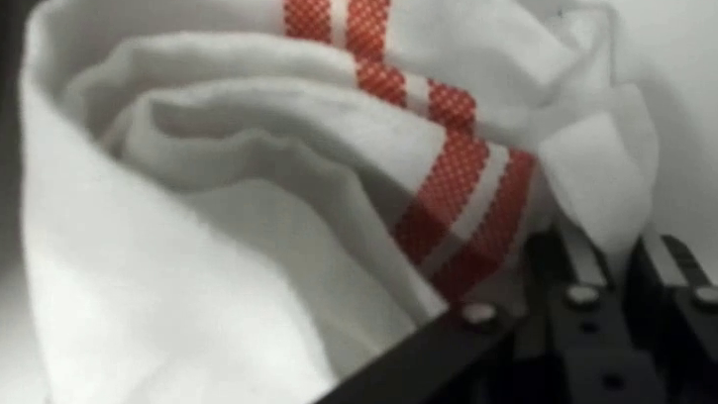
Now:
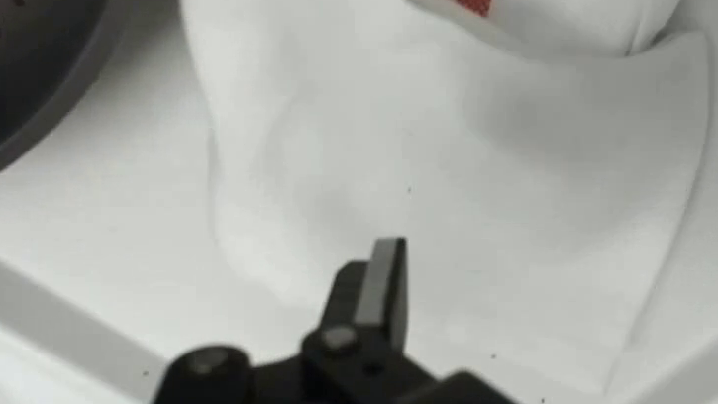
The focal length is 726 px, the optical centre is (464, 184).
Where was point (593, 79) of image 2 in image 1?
hidden
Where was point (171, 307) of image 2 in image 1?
out of view
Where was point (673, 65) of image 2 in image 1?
hidden
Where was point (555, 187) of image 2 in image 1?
out of view
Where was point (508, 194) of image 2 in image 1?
out of view
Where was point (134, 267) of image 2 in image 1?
out of view
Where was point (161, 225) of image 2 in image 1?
out of view
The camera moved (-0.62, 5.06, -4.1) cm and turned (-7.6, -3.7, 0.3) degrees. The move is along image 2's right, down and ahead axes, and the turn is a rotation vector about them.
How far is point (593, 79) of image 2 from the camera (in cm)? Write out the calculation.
Match in image 1: hidden, so can't triangulate
Estimated depth ≈ 24.1 cm
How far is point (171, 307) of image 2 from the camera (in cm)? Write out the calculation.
Match in image 1: out of view, so can't triangulate
Estimated depth ≈ 31.4 cm
